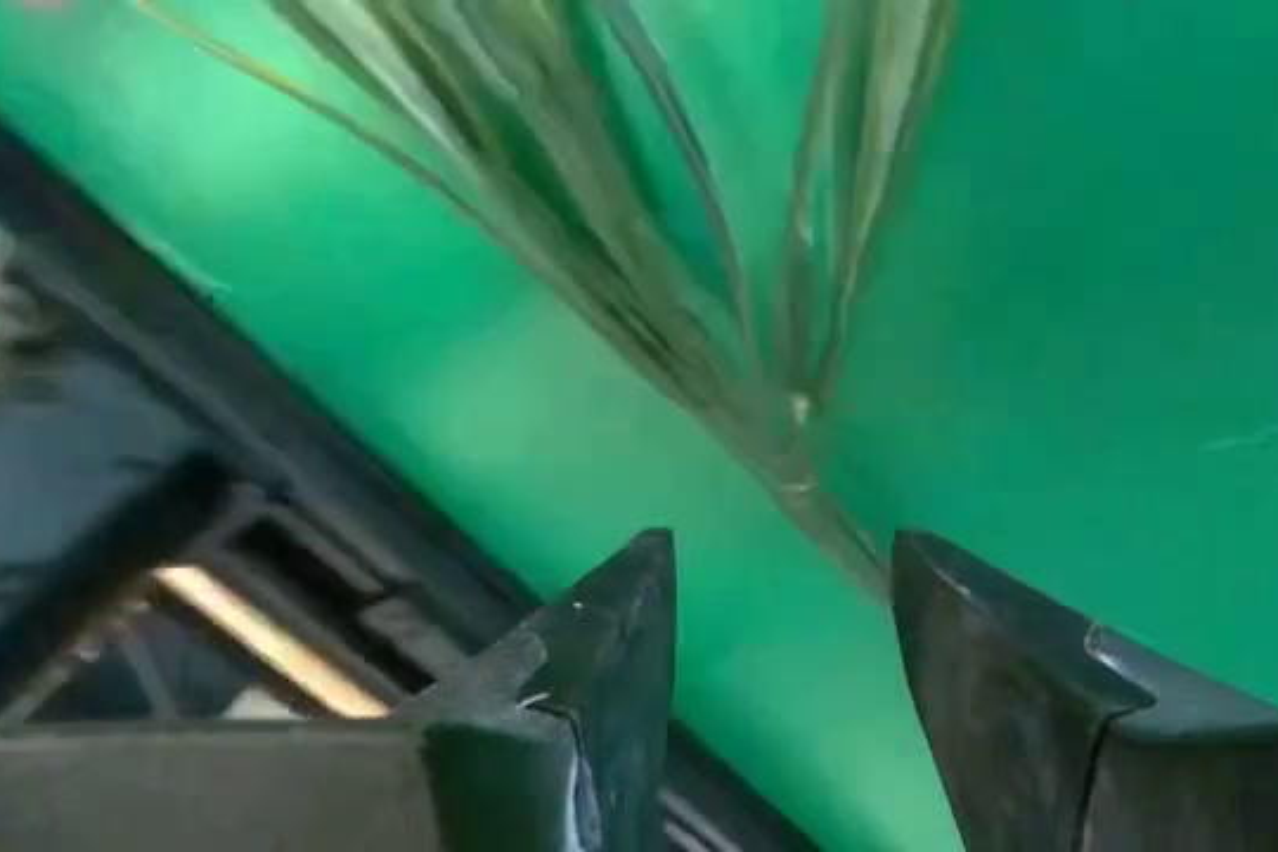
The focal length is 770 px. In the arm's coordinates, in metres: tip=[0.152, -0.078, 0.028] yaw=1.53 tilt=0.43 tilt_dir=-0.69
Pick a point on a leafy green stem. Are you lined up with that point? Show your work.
Leafy green stem: pixel (765, 403)
Spot straight below the gripper: (825, 413)
Error right in the image ≈ -0.010 m
Error up in the image ≈ 0.001 m
Image right, in the arm's axes = (cos(yaw), sin(yaw)) = (cos(1.53), sin(1.53)) = (0.041, 0.999)
Image up, in the arm's axes = (-sin(yaw), cos(yaw)) = (-0.999, 0.041)
Move = error right × image right + error up × image up = -0.010 × (0.041, 0.999) + 0.001 × (-0.999, 0.041) = (-0.001, -0.010) m
New position = tip + move = (0.152, -0.078) + (-0.001, -0.010) = (0.151, -0.088) m
Length of the move = √((-0.001)² + (-0.010)²) = 0.010 m
Lined up (within 0.02 m)? 0.010 < 0.02, so yes
